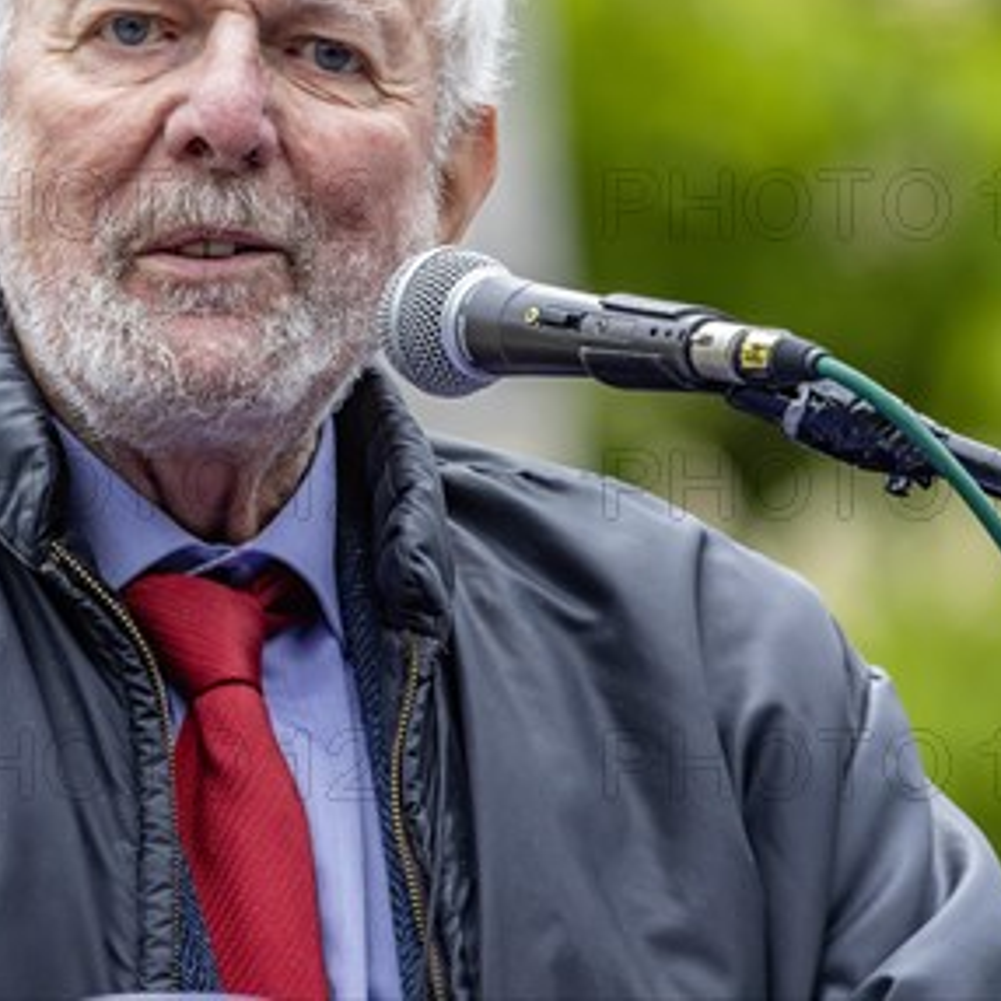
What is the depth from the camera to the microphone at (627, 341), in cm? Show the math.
Edge pixels: (382, 344), (816, 347)
Physical size across the line of sight: about 36.4 cm
Size in pixels = sqrt((816 - 382)^2 + (347 - 344)^2) = 434 px
Focal length: about 9060 px
Distance from the camera = focal length * physical size / size in pixels = 9060 * 36.4 / 434 = 759.9 cm
